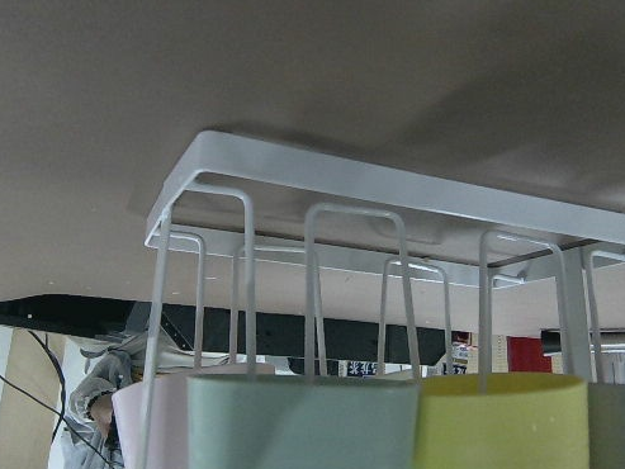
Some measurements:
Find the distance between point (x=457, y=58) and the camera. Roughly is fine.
Around 15cm
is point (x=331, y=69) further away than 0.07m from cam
Yep
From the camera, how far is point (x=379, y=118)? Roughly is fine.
Around 18cm
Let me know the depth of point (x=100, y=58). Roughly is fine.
Around 15cm
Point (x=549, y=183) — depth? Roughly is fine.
Around 23cm
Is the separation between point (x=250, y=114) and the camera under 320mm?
Yep
